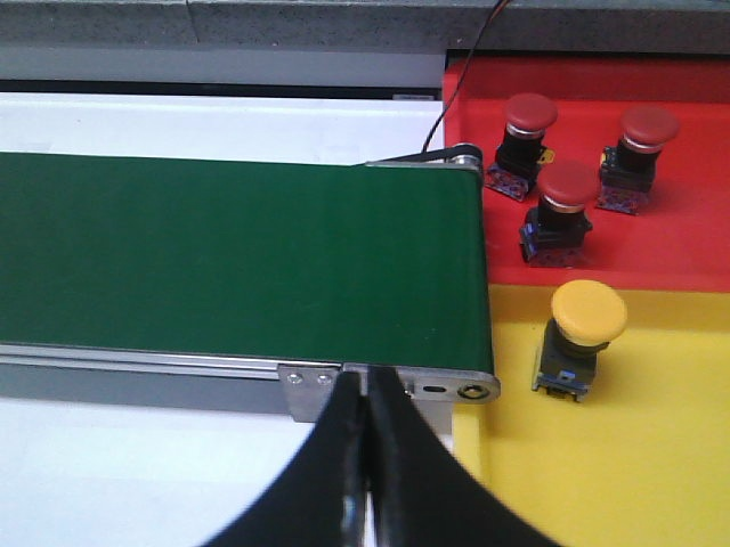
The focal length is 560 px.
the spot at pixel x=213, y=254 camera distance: 336 millimeters.
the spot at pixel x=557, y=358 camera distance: 319 millimeters.
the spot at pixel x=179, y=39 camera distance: 503 millimeters.
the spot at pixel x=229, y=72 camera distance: 546 millimeters.
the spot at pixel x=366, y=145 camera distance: 502 millimeters.
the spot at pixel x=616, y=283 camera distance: 358 millimeters.
